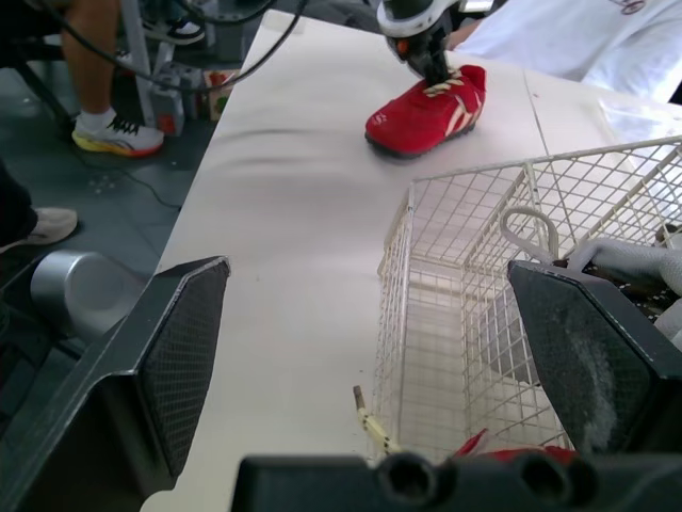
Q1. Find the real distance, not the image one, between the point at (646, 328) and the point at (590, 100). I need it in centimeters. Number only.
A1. 63.5

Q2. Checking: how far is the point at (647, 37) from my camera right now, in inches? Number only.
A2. 29.2

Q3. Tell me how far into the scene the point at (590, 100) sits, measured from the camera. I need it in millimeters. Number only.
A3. 576

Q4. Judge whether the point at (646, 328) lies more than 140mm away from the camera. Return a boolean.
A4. False

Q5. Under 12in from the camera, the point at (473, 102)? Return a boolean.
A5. False

